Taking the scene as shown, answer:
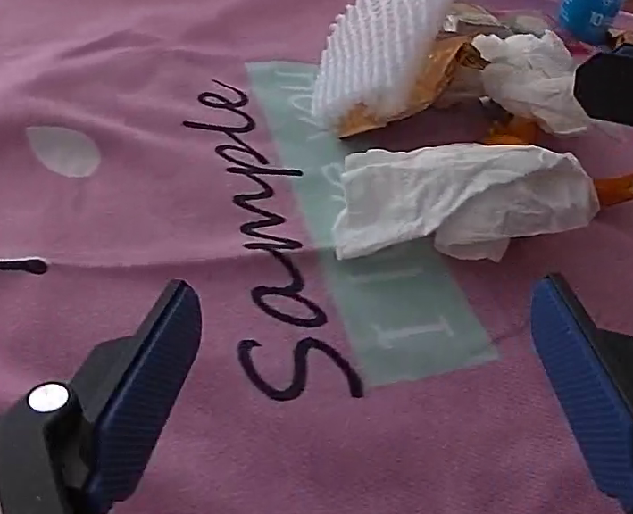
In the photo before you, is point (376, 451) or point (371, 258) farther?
point (371, 258)

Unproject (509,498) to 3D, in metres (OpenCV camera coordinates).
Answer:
(0.055, 0.075, 0.147)

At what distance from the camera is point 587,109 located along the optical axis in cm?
13.1

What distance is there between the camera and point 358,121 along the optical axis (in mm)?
249

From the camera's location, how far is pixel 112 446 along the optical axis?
0.256ft

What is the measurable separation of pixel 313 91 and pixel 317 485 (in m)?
0.20

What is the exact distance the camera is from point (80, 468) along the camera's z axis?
7.1 centimetres

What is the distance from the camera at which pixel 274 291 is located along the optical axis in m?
0.19

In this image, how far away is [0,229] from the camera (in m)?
0.18

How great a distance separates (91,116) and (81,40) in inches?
3.00

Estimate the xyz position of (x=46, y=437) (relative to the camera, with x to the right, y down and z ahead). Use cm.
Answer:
(-4.0, 2.9, 7.2)

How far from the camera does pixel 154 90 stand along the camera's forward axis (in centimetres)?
25.2

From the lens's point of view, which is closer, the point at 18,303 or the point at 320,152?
the point at 18,303

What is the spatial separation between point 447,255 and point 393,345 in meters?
0.05

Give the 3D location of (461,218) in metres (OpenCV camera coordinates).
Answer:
(0.051, -0.013, 0.191)

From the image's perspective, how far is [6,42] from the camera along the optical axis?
0.849ft

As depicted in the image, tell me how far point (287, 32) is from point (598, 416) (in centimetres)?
29.3

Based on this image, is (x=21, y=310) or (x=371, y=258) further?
(x=371, y=258)

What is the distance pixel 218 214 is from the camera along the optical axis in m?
0.21

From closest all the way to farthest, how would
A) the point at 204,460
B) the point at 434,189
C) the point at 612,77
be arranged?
the point at 612,77
the point at 204,460
the point at 434,189

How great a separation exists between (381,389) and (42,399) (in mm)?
111

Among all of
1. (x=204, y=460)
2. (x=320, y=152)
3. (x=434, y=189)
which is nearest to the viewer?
(x=204, y=460)

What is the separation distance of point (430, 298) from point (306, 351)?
0.05 metres
